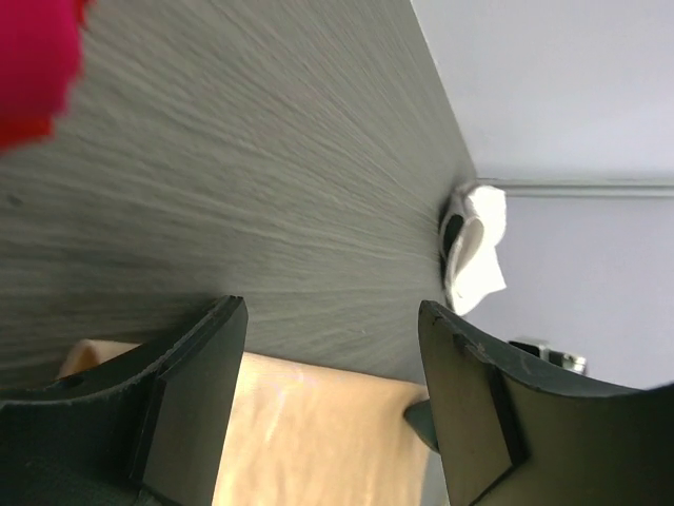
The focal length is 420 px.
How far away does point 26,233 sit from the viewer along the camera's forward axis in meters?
0.09

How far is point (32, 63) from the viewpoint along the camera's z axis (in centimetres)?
6.5

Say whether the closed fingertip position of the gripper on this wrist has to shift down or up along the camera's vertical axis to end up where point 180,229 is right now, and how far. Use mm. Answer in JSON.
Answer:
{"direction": "up", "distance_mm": 26}

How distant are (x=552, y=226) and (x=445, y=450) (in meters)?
0.80

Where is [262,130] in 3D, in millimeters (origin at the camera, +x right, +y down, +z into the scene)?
(-30, -50, 164)

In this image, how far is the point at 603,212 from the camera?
769 mm

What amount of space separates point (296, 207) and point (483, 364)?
12.5 cm

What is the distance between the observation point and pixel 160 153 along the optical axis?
119mm

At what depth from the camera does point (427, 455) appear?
536 mm

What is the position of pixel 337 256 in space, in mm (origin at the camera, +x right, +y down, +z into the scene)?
(0, 1, 238)

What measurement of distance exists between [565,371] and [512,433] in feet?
0.07

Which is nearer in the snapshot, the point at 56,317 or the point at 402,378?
the point at 56,317

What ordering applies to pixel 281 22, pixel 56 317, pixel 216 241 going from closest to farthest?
pixel 56 317
pixel 216 241
pixel 281 22

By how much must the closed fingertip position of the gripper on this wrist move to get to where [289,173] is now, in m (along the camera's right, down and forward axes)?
(-0.018, -0.055, 0.034)

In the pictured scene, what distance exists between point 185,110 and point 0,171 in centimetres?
5.6

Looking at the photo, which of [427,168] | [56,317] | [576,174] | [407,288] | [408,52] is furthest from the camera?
[576,174]

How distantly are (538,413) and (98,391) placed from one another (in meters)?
0.07

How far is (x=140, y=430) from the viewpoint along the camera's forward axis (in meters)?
0.07

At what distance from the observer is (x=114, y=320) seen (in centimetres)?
10.9

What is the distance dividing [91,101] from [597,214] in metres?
0.87

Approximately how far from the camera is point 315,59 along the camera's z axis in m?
0.20

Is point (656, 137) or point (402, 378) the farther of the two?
point (656, 137)

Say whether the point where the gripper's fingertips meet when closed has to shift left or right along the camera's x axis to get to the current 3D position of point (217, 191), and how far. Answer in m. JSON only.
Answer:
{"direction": "left", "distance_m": 0.038}

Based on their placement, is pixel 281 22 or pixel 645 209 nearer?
pixel 281 22

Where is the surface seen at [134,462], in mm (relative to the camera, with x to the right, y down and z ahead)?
(-34, 35, 69)

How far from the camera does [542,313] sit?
2.594 feet

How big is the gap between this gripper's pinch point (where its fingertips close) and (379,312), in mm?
174
